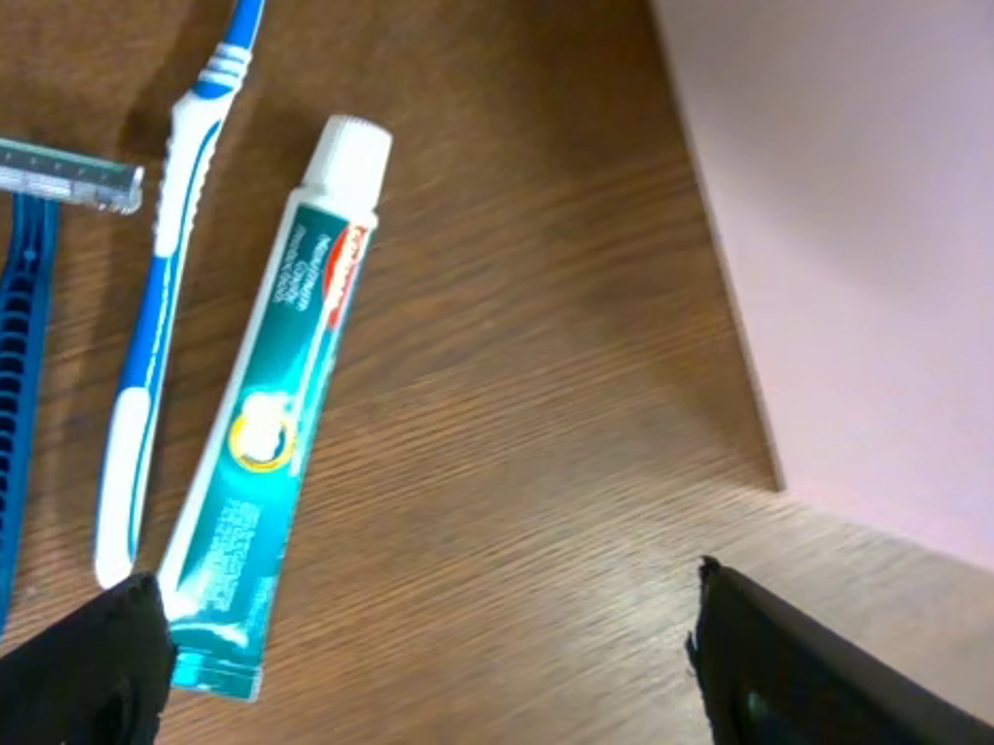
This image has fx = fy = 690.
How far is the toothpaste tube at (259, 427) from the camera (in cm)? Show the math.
Actual size ≈ 13.7 cm
Opposite edges: (194, 687), (338, 118)
Size in the image = √((338 − 194)² + (687 − 118)²) = 587 px
Distance from the camera = focal length × actual size / size in the image = 690 × 13.7 / 587 = 16.1 cm
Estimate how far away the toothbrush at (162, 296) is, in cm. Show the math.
Actual size ≈ 12.8 cm
Opposite edges: (97, 576), (222, 41)
Size in the image = √((222 − 97)² + (576 − 41)²) = 549 px
Distance from the camera = focal length × actual size / size in the image = 690 × 12.8 / 549 = 16.1 cm
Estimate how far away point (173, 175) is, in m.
0.156
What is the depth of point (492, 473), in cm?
20.2
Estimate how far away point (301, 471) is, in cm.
16.7
